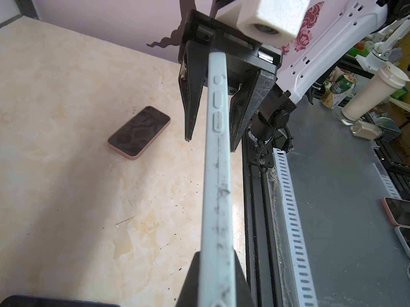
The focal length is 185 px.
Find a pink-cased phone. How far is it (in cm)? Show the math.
Location: (140, 133)
Opposite edges: (128, 120), (151, 143)
Size in pixels = √((151 − 128)² + (143 − 120)²) = 33 px
Actual size ≈ 7.8 cm
Depth = focal length × actual size / size in pixels = 185 × 7.8 / 33 = 43.7 cm
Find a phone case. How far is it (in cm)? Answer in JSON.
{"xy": [217, 171], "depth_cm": 7.1}
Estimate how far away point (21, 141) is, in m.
0.349
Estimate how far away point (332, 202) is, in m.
0.463
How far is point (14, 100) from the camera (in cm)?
39.2
